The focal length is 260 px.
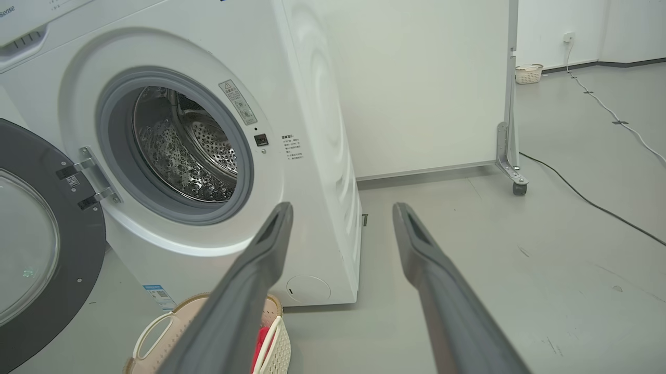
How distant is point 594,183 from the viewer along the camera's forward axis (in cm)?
91.2

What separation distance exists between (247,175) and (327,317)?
16.98 inches

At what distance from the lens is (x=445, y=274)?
76 mm

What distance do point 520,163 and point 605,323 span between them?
838 mm

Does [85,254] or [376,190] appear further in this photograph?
[376,190]

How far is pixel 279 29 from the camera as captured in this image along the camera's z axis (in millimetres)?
378

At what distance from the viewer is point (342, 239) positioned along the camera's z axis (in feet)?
1.989

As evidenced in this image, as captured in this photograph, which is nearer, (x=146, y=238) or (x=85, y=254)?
(x=85, y=254)

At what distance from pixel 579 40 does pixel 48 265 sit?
13.830ft

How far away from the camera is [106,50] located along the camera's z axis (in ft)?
1.407

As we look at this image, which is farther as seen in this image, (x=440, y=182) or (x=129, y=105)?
(x=440, y=182)

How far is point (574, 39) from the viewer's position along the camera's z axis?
254.9cm

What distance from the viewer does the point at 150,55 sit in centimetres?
42.9

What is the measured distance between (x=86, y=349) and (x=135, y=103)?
0.782 metres

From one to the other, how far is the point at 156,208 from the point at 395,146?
886 mm

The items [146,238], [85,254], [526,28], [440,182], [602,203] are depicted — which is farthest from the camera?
[526,28]

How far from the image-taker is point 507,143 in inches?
40.51

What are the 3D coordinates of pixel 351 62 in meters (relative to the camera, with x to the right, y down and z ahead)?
(0.071, -0.546, 0.956)

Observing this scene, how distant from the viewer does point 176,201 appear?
635 millimetres

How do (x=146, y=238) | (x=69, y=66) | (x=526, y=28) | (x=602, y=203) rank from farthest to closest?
(x=526, y=28), (x=602, y=203), (x=146, y=238), (x=69, y=66)

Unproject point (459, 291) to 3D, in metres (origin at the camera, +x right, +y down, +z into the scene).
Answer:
(0.035, 0.023, 0.070)

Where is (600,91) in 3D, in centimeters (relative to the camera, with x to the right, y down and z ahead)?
(204.1, -88.7, 184.3)

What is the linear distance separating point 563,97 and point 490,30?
5.231 feet
